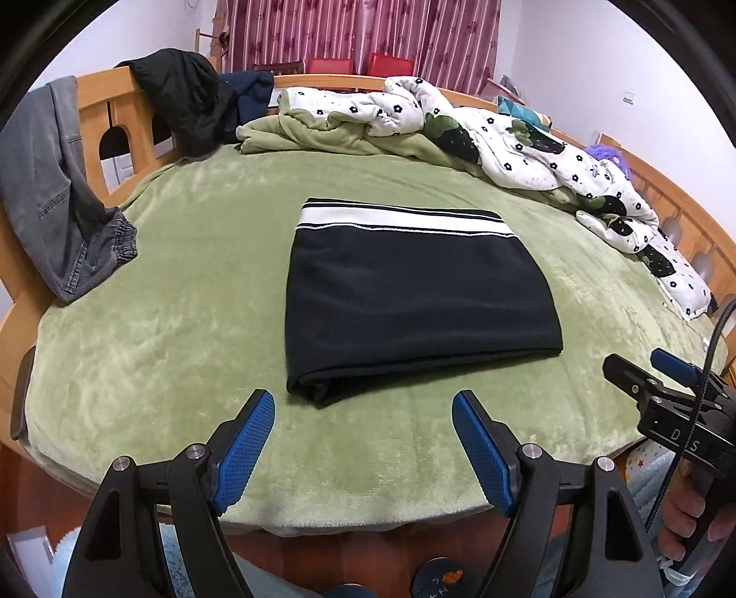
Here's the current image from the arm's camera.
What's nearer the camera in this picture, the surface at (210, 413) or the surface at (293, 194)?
surface at (210, 413)

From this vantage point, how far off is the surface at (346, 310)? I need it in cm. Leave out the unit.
27.3

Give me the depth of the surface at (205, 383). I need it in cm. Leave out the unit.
23.7

